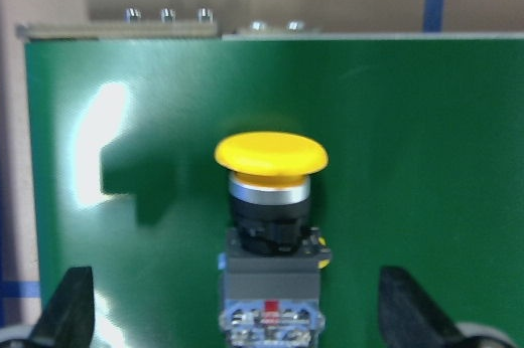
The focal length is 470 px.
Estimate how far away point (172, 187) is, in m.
0.191
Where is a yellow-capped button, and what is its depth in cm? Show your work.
Location: (267, 154)
Endpoints: (215, 154), (326, 154)
Apparent span = 326 - 215 = 111 px
Actual span: about 4.4 cm
Distance = focal length * actual span / apparent span = 470 * 4.4 / 111 = 18.6 cm
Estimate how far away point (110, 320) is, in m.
0.198
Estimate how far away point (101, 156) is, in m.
0.189
